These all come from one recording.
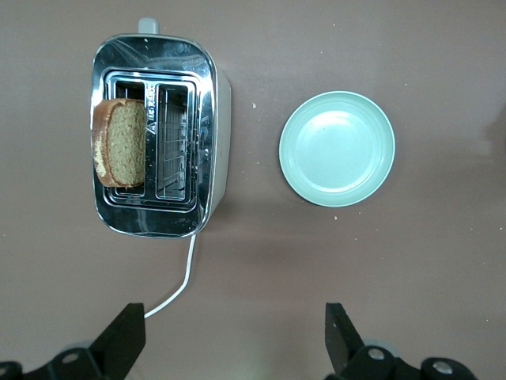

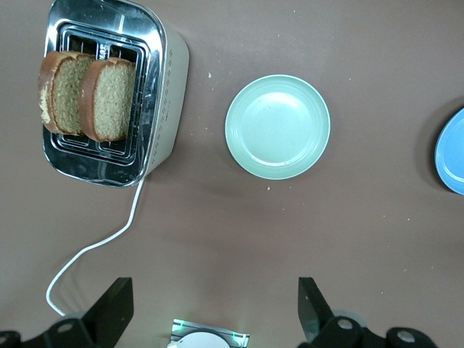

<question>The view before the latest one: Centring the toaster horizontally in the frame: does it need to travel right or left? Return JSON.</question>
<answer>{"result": "right"}</answer>
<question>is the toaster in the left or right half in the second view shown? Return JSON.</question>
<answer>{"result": "left"}</answer>
